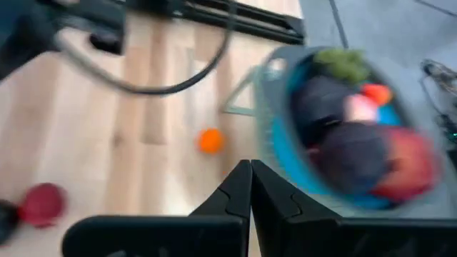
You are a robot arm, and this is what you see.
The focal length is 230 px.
The true width of the red fruit @ (41, 208) is 4.3 cm.
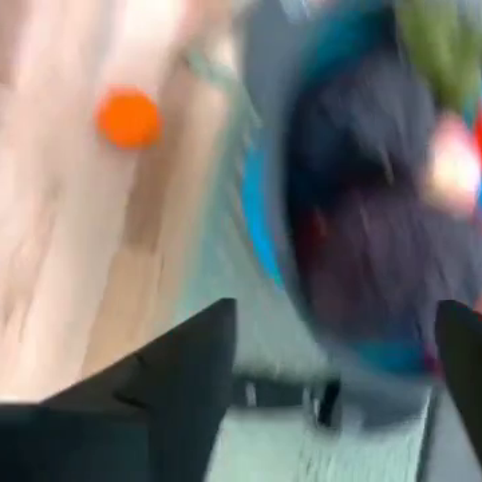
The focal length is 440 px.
The true width of the smooth orange fruit @ (127, 114) is 4.4 cm.
